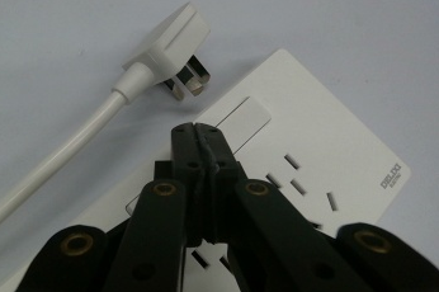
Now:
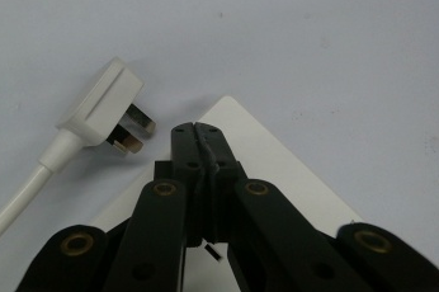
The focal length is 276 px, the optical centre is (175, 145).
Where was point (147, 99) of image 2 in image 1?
[200, 56]
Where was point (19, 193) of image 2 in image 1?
[98, 114]
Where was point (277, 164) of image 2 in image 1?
[328, 110]
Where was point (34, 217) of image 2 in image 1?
[95, 152]
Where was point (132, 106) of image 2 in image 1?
[193, 56]
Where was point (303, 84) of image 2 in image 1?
[341, 55]
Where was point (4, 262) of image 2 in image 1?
[66, 190]
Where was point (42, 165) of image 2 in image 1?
[118, 92]
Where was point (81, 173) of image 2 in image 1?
[139, 115]
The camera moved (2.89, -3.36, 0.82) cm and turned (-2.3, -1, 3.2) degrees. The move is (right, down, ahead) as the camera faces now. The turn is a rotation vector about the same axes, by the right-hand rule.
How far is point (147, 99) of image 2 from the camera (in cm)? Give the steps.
Match in image 1: (200, 56)
Lens distortion: small
Without the rotation = (200, 56) rotated by (2.3, 1, -3.2) degrees = (200, 42)
Parallax in y = 42 - 99 = -57 px
Pixels from centre = 42 - 145 = -103 px
Depth = (focal length * move down - pixels from centre * move ahead) / parallax = (276 * (-3.36) - (-103) * 0.82) / (-57) = (-927.36 - (-84.46)) / (-57) = -842.9 / (-57) = 14.8 cm
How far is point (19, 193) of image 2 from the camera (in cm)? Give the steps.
Match in image 1: (98, 114)
Lens distortion: small
Without the rotation = (98, 114) rotated by (2.3, 1, -3.2) degrees = (101, 107)
Parallax in y = 107 - 193 = -86 px
Pixels from centre = 107 - 145 = -38 px
Depth = (focal length * move down - pixels from centre * move ahead) / parallax = (276 * (-3.36) - (-38) * 0.82) / (-86) = (-927.36 - (-31.16)) / (-86) = -896.2 / (-86) = 10.4 cm
